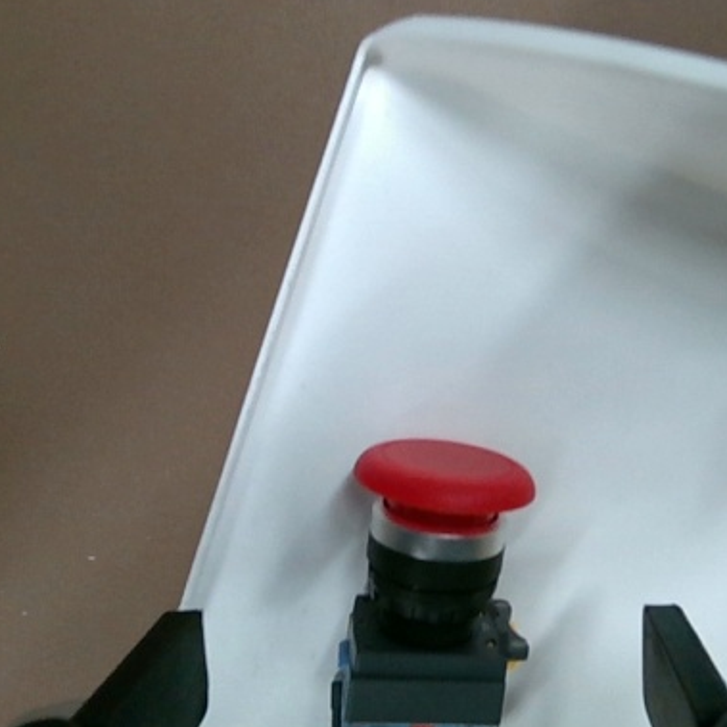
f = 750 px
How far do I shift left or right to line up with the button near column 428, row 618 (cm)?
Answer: 0.2 right
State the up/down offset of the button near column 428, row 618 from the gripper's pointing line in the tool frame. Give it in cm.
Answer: 0.8 up
